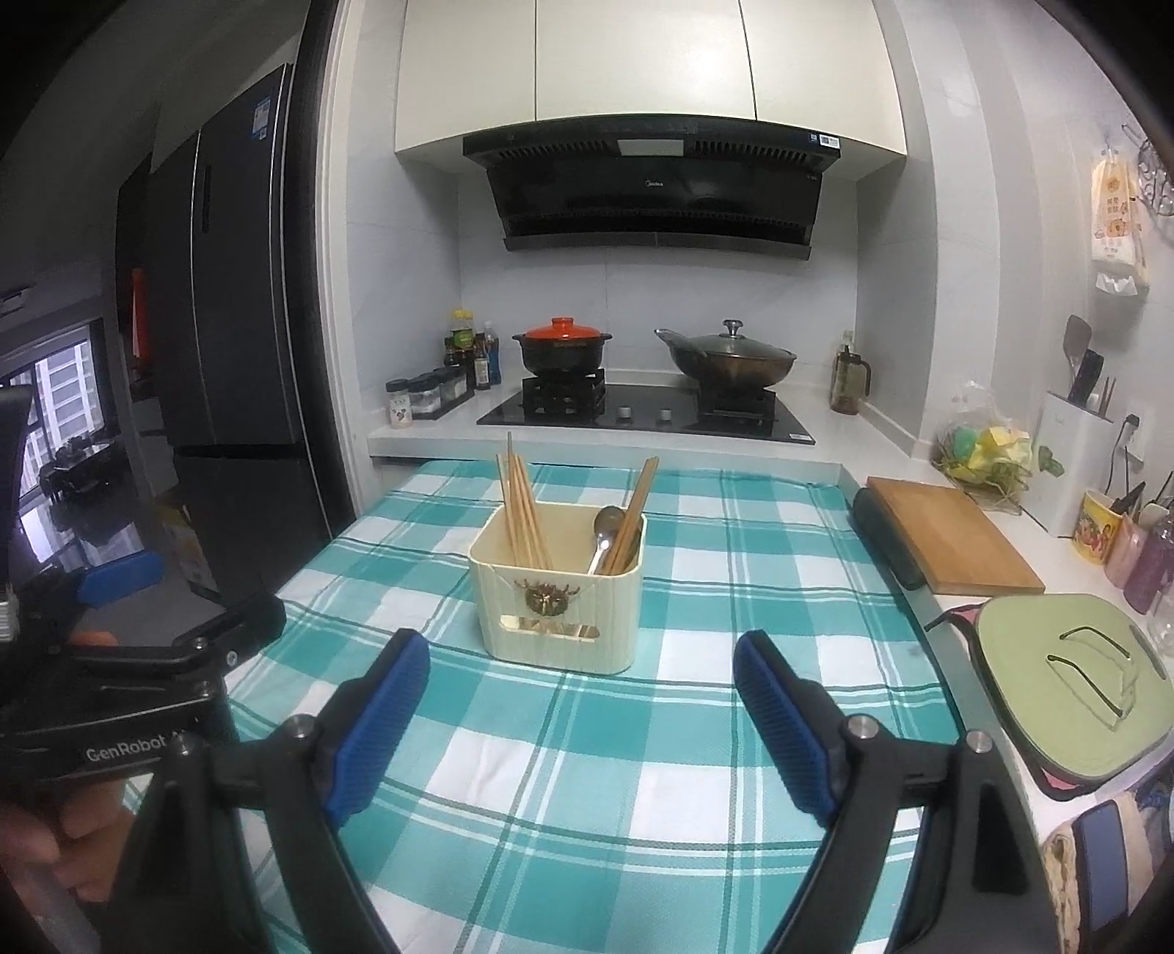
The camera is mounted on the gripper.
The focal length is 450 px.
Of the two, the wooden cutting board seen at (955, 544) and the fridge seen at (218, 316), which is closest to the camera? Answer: The wooden cutting board.
